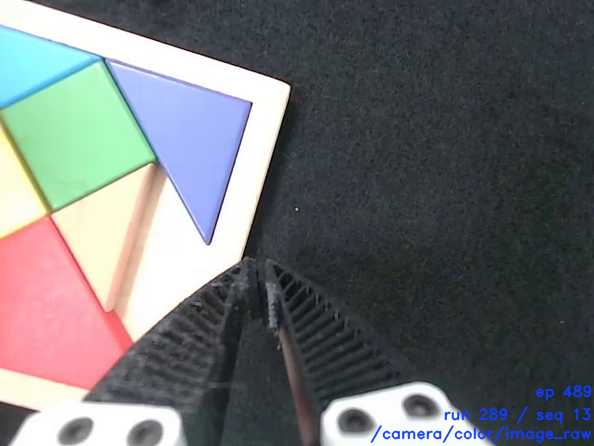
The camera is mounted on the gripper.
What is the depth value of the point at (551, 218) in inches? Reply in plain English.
The point at (551, 218) has a depth from the camera of 6.0 inches.
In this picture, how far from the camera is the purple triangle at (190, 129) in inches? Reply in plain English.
The purple triangle at (190, 129) has a depth from the camera of 5.5 inches.
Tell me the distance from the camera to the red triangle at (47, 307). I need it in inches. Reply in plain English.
From the viewpoint of this photo, the red triangle at (47, 307) is 5.3 inches away.
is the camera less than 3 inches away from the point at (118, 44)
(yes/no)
No
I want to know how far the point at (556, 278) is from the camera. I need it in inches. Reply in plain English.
The distance from the camera to the point at (556, 278) comes out to 6.0 inches.
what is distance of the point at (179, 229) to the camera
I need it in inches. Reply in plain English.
The point at (179, 229) sits 5.5 inches from the camera.
